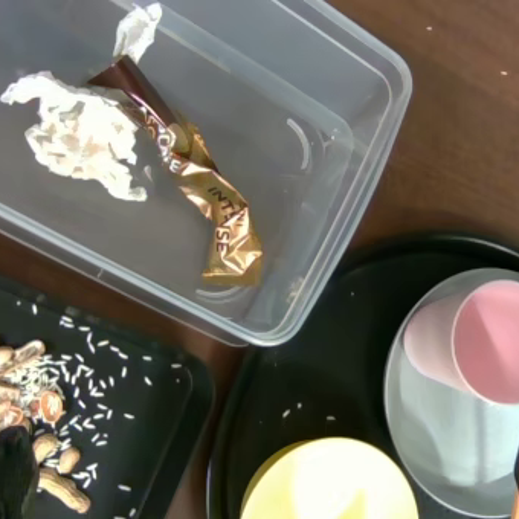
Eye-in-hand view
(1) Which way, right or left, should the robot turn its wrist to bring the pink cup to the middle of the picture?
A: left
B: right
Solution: B: right
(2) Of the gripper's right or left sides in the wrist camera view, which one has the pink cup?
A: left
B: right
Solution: B: right
